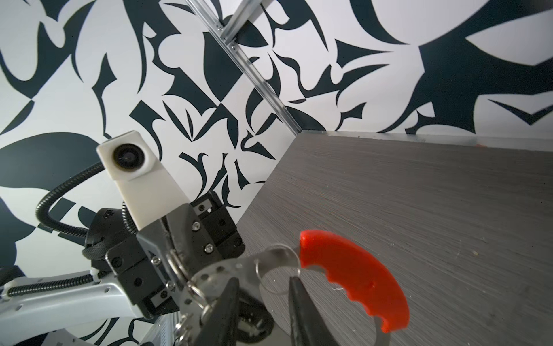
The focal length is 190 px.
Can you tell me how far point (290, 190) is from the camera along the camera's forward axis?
24.26 inches

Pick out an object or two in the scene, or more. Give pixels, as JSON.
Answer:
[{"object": "thin split ring", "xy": [278, 270]}, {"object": "band", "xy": [215, 272]}]

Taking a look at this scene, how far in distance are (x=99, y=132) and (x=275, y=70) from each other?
0.54 m

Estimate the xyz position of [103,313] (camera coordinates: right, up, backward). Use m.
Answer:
(-0.212, -0.171, -0.255)

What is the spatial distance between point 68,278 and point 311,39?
1.924 feet

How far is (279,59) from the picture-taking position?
0.56 meters

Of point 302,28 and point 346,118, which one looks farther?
point 346,118

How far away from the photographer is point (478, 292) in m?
0.25

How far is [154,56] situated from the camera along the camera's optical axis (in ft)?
1.86

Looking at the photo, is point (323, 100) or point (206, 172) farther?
point (206, 172)

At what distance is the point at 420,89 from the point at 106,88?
0.76 metres

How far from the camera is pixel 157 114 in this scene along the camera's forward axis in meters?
0.60

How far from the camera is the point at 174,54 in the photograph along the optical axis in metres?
0.59

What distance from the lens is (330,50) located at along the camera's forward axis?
1.416ft

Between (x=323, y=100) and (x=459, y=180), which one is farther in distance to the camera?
(x=323, y=100)

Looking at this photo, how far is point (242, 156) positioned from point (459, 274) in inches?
25.18

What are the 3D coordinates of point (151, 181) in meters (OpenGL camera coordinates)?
(-0.094, -0.005, -0.162)

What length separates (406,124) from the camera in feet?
1.47
